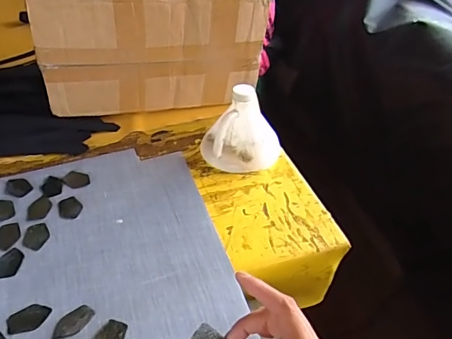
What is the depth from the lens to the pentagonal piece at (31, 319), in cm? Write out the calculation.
Edges: (6, 331), (51, 308)
Actual size parallel to the image plane ≈ 6.7 cm
Size in the image = √((51 − 6)² + (331 − 308)²) = 51 px
Focal length ≈ 420 px
Depth = focal length × actual size ÷ size in the image = 420 × 6.7 ÷ 51 = 55.2 cm
